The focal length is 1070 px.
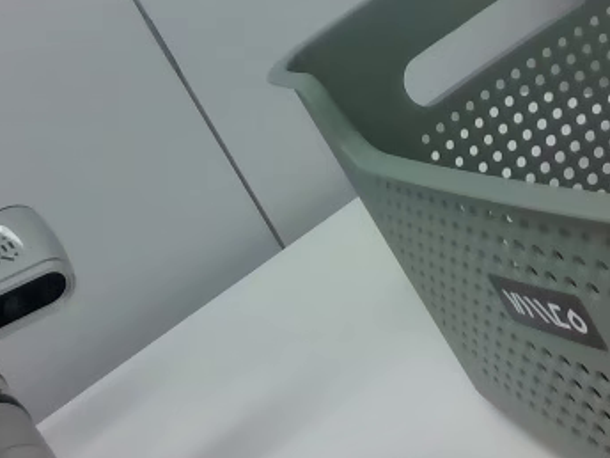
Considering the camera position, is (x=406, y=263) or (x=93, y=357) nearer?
(x=406, y=263)

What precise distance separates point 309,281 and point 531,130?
0.817ft

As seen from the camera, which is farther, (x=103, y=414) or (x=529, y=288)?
(x=103, y=414)

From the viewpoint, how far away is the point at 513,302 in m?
0.392

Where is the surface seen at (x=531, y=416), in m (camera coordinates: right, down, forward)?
(0.094, 0.078, 0.464)

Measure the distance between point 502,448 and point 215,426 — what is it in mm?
214

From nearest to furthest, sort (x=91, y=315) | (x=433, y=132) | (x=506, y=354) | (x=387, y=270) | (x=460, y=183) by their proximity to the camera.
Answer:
1. (x=460, y=183)
2. (x=506, y=354)
3. (x=433, y=132)
4. (x=387, y=270)
5. (x=91, y=315)

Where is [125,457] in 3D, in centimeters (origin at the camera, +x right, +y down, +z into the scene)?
(-11.4, 14.5, 68.7)

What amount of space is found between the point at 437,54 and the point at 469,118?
1.212 feet

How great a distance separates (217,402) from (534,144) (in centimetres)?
25.9

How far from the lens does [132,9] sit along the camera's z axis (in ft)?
2.771

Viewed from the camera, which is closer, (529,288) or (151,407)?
(529,288)

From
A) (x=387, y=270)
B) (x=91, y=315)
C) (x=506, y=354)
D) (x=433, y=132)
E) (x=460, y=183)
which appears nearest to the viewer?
(x=460, y=183)

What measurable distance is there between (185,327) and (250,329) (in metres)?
0.087

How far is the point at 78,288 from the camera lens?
87.4 cm

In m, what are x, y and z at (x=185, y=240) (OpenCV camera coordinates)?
(-0.101, 0.010, 0.900)

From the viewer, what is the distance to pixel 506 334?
1.389ft

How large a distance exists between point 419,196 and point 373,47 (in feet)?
0.466

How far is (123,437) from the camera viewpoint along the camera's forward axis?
0.714 meters

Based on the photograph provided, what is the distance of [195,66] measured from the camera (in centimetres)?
87.4

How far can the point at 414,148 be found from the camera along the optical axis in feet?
1.802

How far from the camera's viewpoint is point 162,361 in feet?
2.590

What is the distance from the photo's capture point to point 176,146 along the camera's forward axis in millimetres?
882
